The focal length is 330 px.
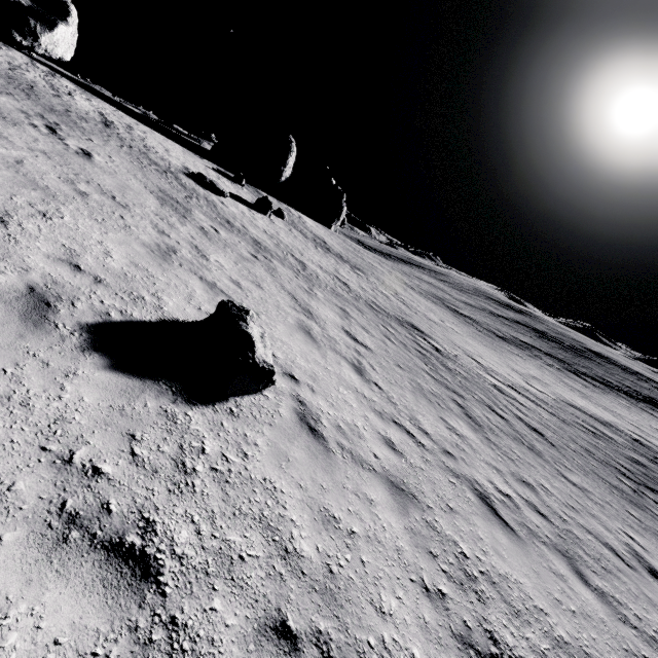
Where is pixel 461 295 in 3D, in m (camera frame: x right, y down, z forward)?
(22.55, -5.70, 56.16)

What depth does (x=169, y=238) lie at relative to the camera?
30.0 feet

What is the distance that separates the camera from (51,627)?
6.74 feet

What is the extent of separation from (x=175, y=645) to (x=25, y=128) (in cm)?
1326

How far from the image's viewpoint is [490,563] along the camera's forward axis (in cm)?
507

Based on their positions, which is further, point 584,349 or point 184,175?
point 584,349

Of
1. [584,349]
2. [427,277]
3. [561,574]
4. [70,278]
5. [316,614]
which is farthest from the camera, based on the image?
[427,277]

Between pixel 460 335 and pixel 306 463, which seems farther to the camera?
pixel 460 335

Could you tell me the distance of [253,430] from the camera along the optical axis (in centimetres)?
460

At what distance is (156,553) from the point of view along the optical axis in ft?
8.87

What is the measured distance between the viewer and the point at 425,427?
8.15 m

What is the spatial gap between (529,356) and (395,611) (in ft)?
116

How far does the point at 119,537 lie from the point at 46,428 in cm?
125

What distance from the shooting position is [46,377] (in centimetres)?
346

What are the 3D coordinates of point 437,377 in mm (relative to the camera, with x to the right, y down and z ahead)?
(4250, 1913, 12891)

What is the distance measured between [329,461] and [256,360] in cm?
196

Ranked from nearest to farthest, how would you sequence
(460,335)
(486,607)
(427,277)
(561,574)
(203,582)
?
1. (203,582)
2. (486,607)
3. (561,574)
4. (460,335)
5. (427,277)

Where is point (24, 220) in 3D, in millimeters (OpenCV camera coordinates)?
(-5234, -1862, 5648)

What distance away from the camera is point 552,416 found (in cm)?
1705

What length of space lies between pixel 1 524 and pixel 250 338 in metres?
3.65

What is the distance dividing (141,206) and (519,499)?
1284 cm

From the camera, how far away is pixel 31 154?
818 centimetres

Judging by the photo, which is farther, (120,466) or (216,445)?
(216,445)
